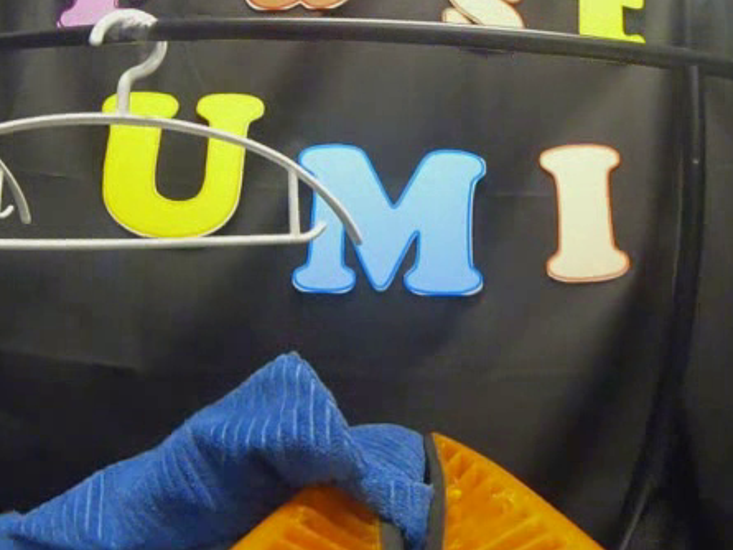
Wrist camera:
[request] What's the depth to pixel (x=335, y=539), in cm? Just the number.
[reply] 9.7
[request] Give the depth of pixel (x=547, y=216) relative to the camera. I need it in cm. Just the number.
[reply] 98.0
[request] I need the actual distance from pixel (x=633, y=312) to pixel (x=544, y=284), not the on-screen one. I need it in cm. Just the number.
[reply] 21.2
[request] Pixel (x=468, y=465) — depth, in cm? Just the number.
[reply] 12.7
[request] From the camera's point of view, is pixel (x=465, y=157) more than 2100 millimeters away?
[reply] No
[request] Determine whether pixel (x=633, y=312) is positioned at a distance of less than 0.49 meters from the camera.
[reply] No
